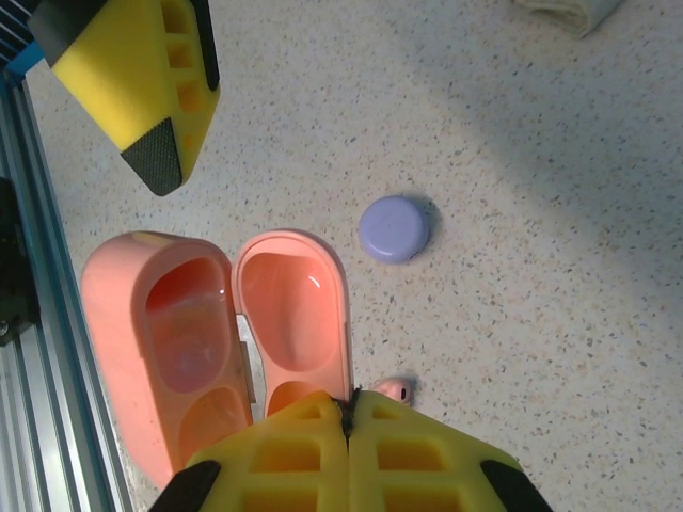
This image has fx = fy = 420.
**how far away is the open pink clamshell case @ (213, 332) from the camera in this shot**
Around 3.8 in.

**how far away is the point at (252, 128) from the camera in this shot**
Around 15.0 in.

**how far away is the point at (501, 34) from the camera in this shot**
Around 12.6 in.

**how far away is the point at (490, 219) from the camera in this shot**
Around 11.2 in.

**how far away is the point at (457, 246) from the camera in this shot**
Around 11.3 in.

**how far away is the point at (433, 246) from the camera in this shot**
Around 11.6 in.

